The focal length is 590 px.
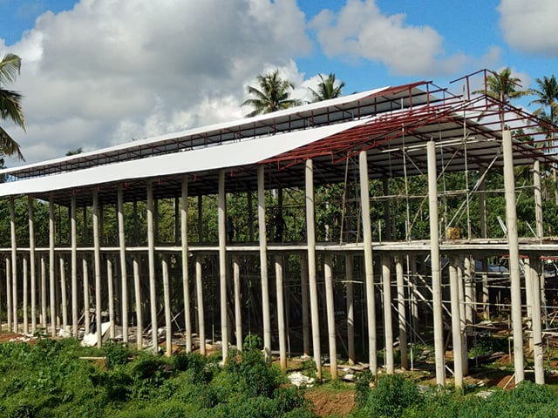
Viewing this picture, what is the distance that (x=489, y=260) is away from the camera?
39.4m

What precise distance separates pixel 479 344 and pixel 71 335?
19139 mm

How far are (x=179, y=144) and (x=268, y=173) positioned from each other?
4.94 metres

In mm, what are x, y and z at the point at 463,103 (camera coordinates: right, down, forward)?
(5527, -3175, 17703)

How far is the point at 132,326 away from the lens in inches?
1230

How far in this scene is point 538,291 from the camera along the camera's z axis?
51.0 feet

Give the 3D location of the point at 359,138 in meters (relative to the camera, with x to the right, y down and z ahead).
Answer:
(2.55, -2.25, 18.67)

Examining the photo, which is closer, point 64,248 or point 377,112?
point 377,112

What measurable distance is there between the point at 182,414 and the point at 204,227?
30078 millimetres

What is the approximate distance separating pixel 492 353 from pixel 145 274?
692 inches

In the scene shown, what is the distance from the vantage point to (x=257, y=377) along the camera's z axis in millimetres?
17797

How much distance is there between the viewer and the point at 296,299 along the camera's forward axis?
28.7 metres

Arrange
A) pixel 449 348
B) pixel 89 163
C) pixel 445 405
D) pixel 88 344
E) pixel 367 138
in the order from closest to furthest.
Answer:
pixel 445 405, pixel 367 138, pixel 449 348, pixel 88 344, pixel 89 163

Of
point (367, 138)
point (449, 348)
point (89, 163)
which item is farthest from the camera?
point (89, 163)

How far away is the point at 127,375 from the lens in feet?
65.5

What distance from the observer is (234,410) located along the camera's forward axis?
1499cm

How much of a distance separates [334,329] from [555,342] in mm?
9048

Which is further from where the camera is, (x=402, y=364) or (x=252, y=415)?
(x=402, y=364)

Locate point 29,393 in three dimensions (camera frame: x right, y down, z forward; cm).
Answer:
(-839, 619, 1983)

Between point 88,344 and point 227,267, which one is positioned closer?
point 227,267

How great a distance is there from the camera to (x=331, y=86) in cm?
4638

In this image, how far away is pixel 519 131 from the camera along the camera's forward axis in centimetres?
4516

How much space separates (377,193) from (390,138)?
56.9 ft
